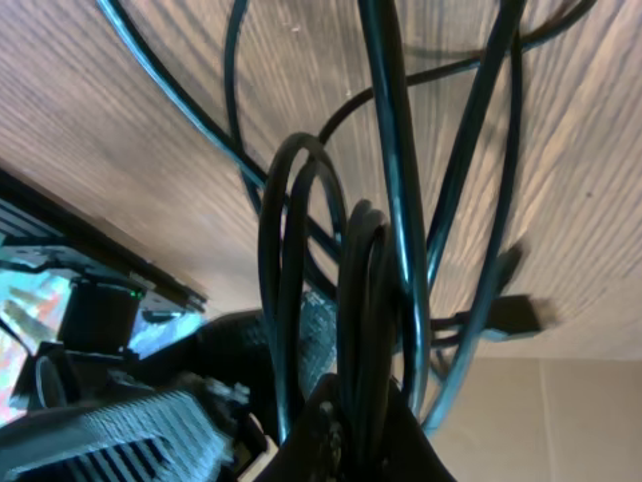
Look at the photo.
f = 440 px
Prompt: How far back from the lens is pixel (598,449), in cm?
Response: Roughly 76.0 cm

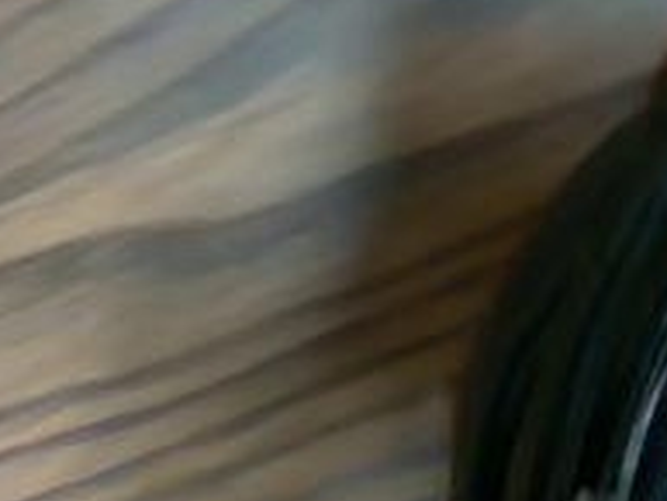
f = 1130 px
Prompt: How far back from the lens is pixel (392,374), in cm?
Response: Roughly 12.4 cm

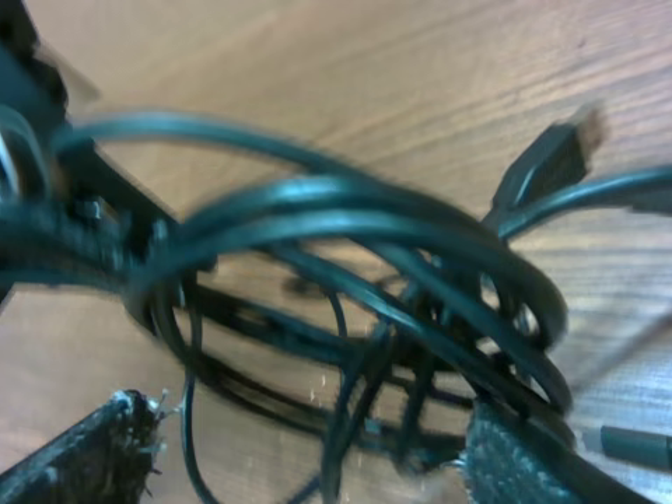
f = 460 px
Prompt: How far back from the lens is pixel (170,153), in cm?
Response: Roughly 53.3 cm

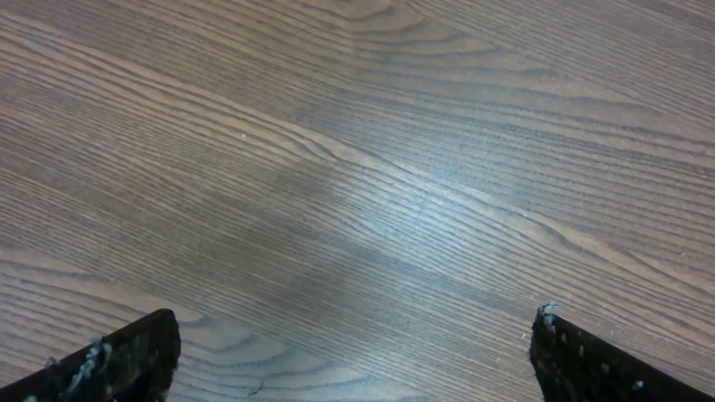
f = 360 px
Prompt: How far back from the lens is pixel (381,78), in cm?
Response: Roughly 29.1 cm

